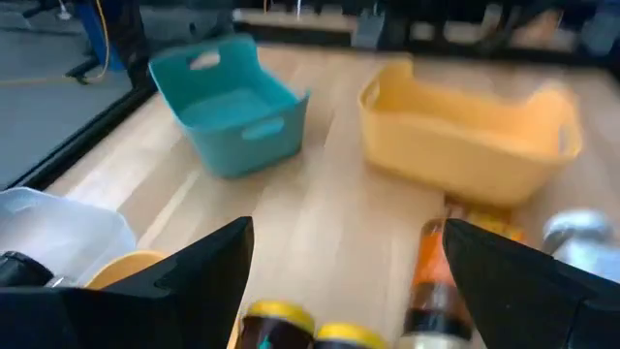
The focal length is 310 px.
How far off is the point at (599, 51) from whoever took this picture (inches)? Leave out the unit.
21.6
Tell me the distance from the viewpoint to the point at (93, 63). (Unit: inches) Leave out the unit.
102.2
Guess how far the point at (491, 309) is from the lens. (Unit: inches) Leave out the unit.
3.2
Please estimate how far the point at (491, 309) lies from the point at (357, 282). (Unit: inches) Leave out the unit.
7.8
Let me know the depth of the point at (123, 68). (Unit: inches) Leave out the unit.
99.1
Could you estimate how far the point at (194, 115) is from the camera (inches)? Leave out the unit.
17.7
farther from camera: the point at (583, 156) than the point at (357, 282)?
Yes.
